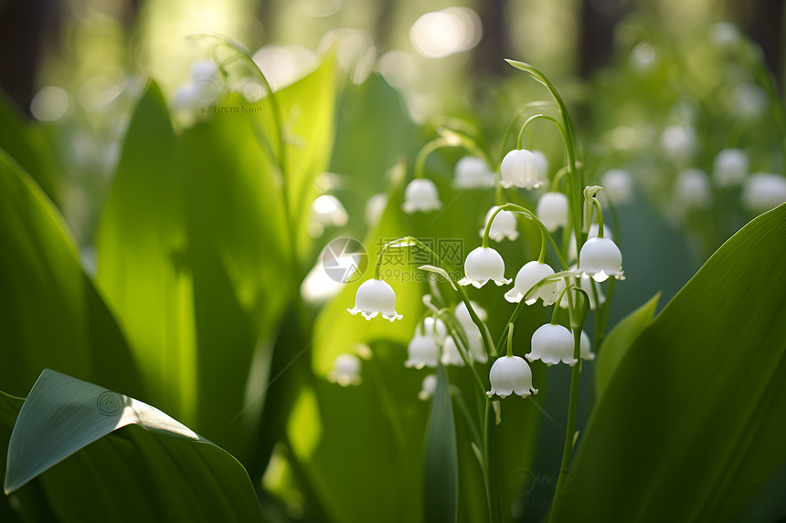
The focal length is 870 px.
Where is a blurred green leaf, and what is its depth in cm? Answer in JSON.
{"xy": [621, 341], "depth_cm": 15.8}
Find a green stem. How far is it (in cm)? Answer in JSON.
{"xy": [568, 431], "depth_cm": 14.6}
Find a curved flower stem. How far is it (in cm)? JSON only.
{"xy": [569, 149], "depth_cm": 13.8}
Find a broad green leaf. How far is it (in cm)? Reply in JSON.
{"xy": [151, 259], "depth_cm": 19.4}
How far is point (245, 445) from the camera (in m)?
0.188
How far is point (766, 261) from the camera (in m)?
0.140
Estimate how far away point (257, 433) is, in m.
0.188
